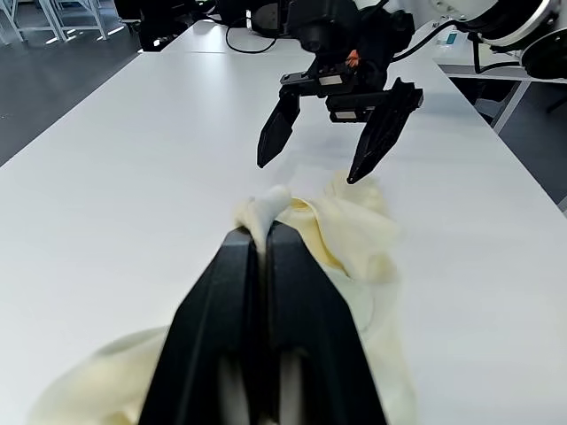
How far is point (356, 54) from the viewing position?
0.214 metres

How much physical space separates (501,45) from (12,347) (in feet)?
1.772

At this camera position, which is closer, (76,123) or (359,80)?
(359,80)

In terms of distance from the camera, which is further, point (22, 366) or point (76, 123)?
point (76, 123)

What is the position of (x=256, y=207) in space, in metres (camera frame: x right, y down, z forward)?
(-0.009, -0.006, 0.089)

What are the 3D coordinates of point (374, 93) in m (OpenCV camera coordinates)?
(0.076, -0.111, 0.225)

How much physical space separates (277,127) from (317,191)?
3.94 inches

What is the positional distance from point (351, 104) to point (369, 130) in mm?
45

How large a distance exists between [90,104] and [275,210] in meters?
0.629

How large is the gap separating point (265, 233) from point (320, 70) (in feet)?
0.665

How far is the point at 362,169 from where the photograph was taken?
0.213 metres

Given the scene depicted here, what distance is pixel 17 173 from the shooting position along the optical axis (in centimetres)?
38.2

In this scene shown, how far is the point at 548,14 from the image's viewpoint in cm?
24.0

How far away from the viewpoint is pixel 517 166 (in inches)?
14.31

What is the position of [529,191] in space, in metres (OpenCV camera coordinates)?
(0.302, -0.042, 0.328)

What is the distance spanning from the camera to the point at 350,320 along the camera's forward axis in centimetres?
6.1

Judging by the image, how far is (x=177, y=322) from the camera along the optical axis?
0.202ft

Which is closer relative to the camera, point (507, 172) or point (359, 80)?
point (359, 80)

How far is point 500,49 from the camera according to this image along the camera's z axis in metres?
0.284

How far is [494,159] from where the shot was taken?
0.377 metres
